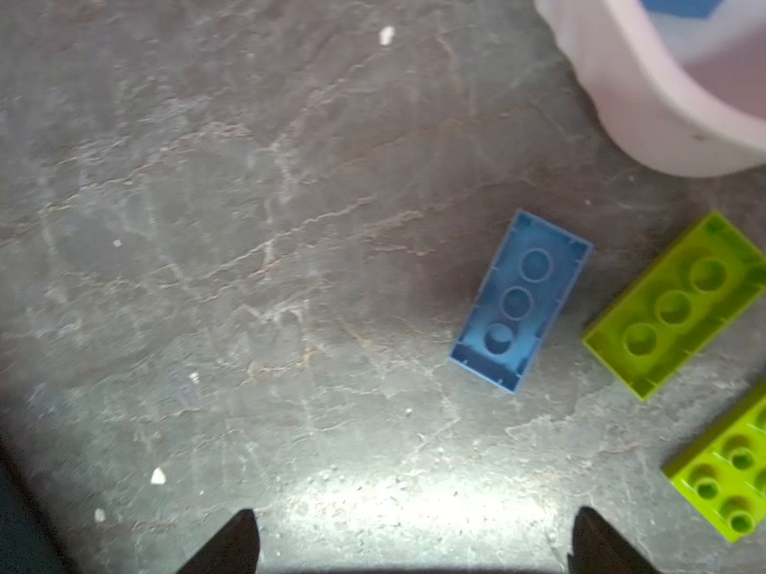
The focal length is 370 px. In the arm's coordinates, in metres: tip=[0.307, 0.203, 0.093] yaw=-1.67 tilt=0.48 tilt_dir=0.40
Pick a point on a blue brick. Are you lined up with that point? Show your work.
Blue brick: pixel (520, 300)
Going straight down, the gripper lands at: (447, 426)
Gap right in the picture ≈ 0.032 m
Gap up in the picture ≈ 0.055 m
Picture right, in the arm's axes = (cos(yaw), sin(yaw)) = (cos(-1.67), sin(-1.67)) = (-0.099, -0.995)
Picture up, in the arm's axes = (-sin(yaw), cos(yaw)) = (0.995, -0.099)
Move = gap right * picture right + gap up * picture up = 0.032 * (-0.099, -0.995) + 0.055 * (0.995, -0.099) = (0.052, -0.037) m
Goal = tip + move = (0.307, 0.203) + (0.052, -0.037) = (0.359, 0.166) m
Length of the move = sqrt(0.052^2 + (-0.037)^2) = 0.064 m
Lined up (within 0.02 m)? 0.064 >= 0.02, so no
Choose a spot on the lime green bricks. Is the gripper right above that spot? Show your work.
Lime green bricks: pixel (681, 305)
Going straight down, the gripper lands at: (447, 426)
Gap right in the picture ≈ 0.090 m
Gap up in the picture ≈ 0.053 m
Picture right, in the arm's axes = (cos(yaw), sin(yaw)) = (cos(-1.67), sin(-1.67)) = (-0.099, -0.995)
Picture up, in the arm's axes = (-sin(yaw), cos(yaw)) = (0.995, -0.099)
Move = gap right * picture right + gap up * picture up = 0.090 * (-0.099, -0.995) + 0.053 * (0.995, -0.099) = (0.044, -0.095) m
Goal = tip + move = (0.307, 0.203) + (0.044, -0.095) = (0.351, 0.108) m
Length of the move = sqrt(0.044^2 + (-0.095)^2) = 0.105 m
Lined up (within 0.02 m)? 0.105 >= 0.02, so no
